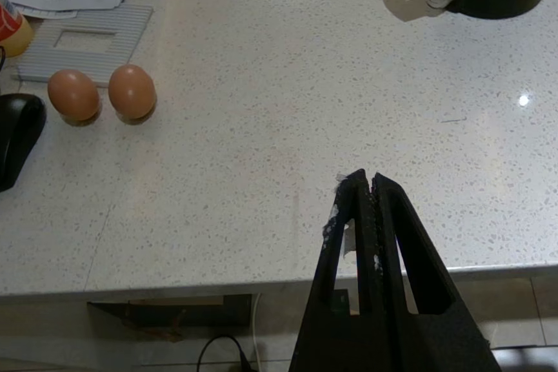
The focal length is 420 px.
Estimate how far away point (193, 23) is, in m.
0.508
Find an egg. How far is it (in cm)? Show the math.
Position in the image: (131, 81)
Opposite edges: (125, 64), (138, 118)
Span in pixels = √((138 - 125)² + (118 - 64)²) = 56 px
Actual span ≈ 5.6 cm
Distance from the camera = focal length × actual span / span in pixels = 420 × 5.6 / 56 = 42.0 cm
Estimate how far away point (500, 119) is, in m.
0.411
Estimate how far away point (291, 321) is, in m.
1.185
